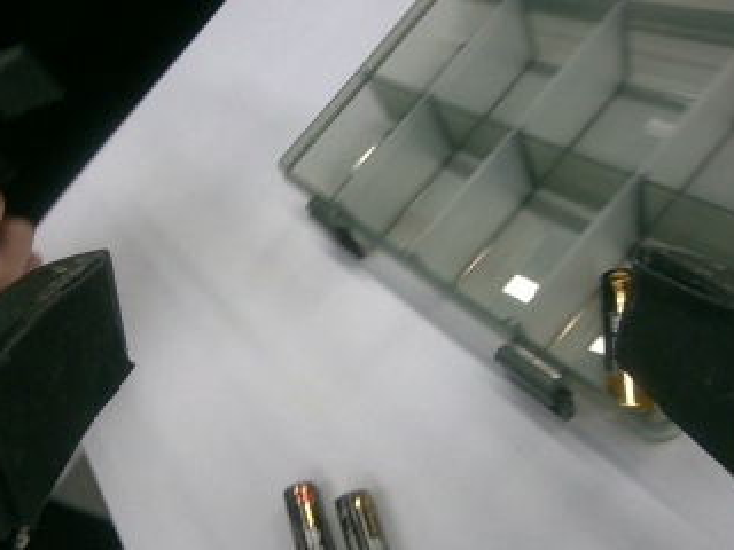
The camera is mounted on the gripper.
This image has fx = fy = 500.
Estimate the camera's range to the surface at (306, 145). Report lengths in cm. 25.2 centimetres
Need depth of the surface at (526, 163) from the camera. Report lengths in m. 0.209 metres
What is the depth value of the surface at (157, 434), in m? 0.266 metres
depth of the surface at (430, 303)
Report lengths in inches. 8.9 inches
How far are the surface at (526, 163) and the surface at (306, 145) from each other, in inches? 4.2 inches
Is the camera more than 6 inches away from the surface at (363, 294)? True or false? true
